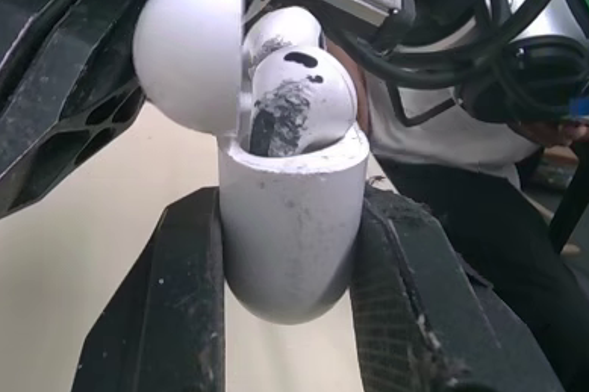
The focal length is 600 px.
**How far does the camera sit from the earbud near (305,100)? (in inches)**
~3.2 inches.

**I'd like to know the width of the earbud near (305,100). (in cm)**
~1.4 centimetres.

